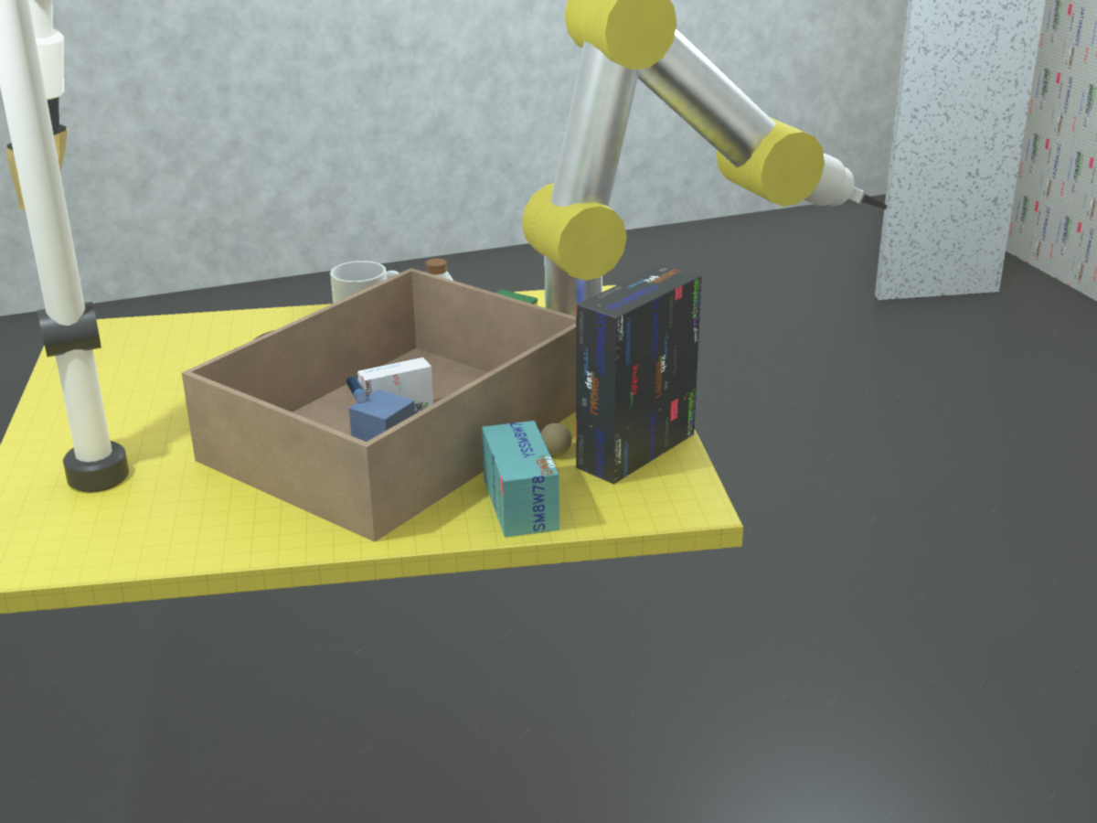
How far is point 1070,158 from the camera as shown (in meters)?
4.29

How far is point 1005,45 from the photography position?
3960mm

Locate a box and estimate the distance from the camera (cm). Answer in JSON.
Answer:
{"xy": [520, 478], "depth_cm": 144.8}

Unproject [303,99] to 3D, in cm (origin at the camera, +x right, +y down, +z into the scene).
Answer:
(-78.3, -99.6, 428.6)

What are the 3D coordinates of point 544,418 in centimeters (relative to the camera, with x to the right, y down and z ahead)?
(-0.5, 0.9, 168.0)

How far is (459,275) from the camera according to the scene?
4523 mm

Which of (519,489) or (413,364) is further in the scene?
(413,364)

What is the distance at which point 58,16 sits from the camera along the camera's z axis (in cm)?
393.8

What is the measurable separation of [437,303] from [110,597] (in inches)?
24.65

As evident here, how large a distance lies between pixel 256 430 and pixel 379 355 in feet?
1.13

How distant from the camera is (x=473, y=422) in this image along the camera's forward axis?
1.56 m

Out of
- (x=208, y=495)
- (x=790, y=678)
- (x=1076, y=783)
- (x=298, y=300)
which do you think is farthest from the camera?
(x=298, y=300)

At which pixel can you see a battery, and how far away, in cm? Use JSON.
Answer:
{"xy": [356, 390], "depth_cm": 163.6}

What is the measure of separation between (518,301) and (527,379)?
165 millimetres

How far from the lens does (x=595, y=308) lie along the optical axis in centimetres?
149.5

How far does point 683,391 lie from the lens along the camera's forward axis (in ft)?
5.34

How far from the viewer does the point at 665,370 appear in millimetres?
1583

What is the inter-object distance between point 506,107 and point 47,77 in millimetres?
2908

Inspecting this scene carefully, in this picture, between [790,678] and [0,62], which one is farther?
[790,678]
